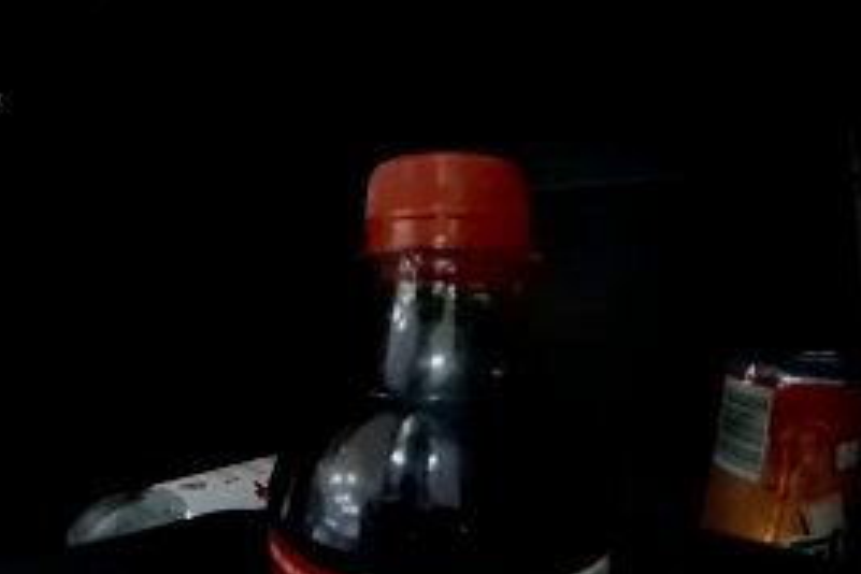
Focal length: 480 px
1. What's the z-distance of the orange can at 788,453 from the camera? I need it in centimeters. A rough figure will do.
Around 15 centimeters.
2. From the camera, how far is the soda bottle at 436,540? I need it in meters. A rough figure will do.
The camera is 0.06 meters from the soda bottle at 436,540.
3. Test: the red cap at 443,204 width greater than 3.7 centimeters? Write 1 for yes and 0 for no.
0
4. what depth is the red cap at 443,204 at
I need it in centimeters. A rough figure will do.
The camera is 7 centimeters from the red cap at 443,204.
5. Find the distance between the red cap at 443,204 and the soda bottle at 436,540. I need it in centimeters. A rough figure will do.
Just about 5 centimeters.
